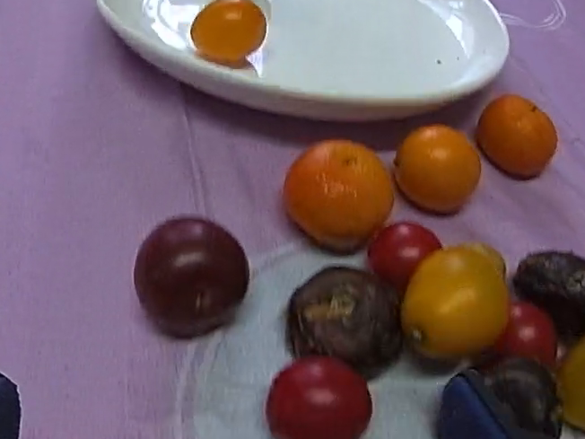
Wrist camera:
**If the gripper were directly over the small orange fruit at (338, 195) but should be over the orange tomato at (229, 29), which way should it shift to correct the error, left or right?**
Left.

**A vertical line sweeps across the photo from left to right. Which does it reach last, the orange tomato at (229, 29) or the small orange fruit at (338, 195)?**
The small orange fruit.

